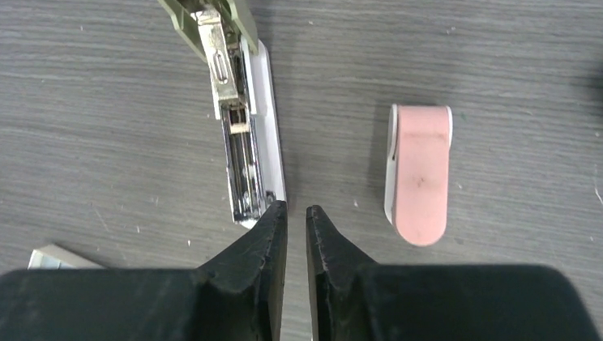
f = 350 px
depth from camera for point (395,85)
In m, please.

0.186 m

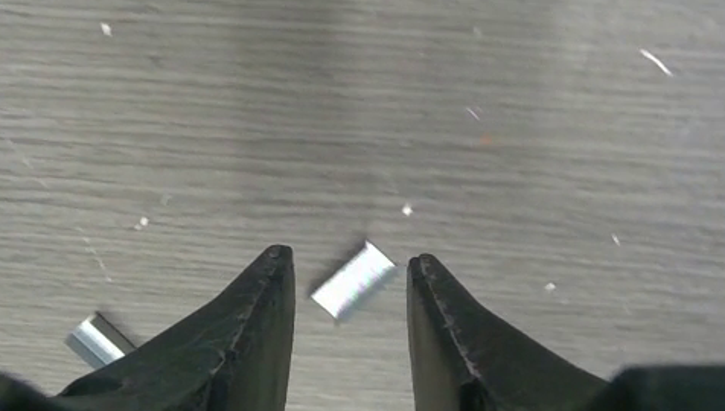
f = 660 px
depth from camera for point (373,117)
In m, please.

0.178 m

